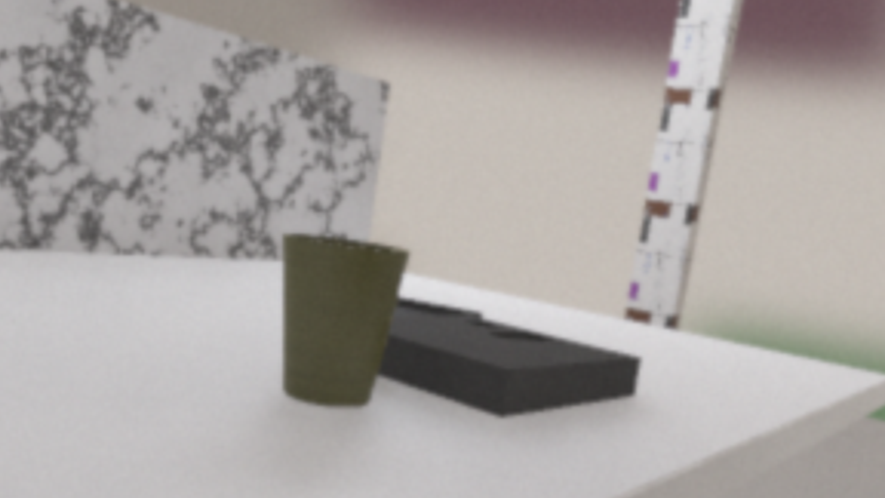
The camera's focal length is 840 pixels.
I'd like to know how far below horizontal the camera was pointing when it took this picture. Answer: about 3°
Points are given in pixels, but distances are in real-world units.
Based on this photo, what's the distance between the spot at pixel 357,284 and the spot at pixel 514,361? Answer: about 0.122 metres
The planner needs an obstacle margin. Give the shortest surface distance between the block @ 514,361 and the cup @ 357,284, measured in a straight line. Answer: about 0.042 metres
